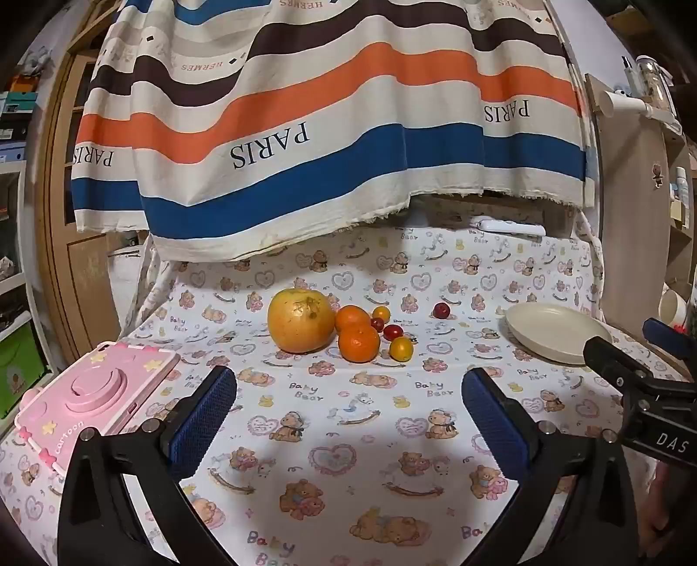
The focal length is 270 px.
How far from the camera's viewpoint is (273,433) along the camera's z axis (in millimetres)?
197

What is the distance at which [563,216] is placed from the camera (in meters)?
0.413

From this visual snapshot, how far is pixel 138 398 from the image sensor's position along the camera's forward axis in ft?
0.692

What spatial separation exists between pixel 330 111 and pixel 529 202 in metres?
0.524

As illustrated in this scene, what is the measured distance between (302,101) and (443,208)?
0.351 meters

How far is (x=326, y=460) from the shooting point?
172 mm

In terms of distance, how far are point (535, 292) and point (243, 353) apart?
1.739 ft

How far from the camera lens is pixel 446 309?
0.415 meters

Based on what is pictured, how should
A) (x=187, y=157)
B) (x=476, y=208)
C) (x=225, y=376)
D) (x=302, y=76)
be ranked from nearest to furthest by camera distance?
(x=225, y=376), (x=302, y=76), (x=187, y=157), (x=476, y=208)

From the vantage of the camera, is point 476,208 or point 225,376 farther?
point 476,208

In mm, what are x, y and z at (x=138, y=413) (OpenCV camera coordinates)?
(-223, 132, 199)

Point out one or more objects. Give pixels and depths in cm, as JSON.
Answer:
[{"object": "big yellow-orange round fruit", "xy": [302, 320], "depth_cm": 30.3}, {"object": "table", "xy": [349, 436], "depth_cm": 19.8}]

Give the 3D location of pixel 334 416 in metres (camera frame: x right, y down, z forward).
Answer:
(-0.011, 0.113, 0.222)

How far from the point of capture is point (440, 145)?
1.119 feet

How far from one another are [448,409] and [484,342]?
156 mm

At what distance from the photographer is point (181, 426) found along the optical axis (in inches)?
2.46

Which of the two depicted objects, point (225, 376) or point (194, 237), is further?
point (194, 237)

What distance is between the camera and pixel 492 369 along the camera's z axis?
27.3 centimetres
